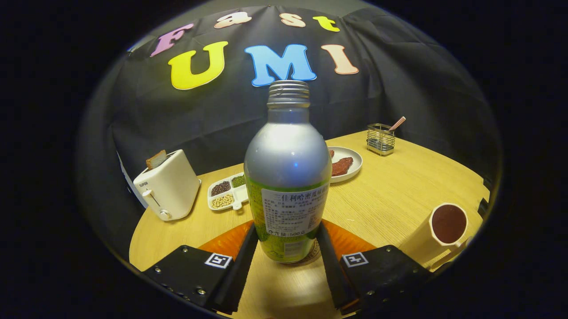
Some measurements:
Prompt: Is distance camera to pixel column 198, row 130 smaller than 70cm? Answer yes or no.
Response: yes

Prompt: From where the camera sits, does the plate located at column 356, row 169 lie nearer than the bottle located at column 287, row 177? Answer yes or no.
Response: no

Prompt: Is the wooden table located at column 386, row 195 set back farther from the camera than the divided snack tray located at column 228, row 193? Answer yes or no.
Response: no

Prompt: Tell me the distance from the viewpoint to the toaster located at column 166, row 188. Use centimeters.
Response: approx. 23cm

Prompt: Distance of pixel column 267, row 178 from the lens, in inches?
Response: approx. 3in

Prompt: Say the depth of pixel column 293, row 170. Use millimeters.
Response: approx. 79mm

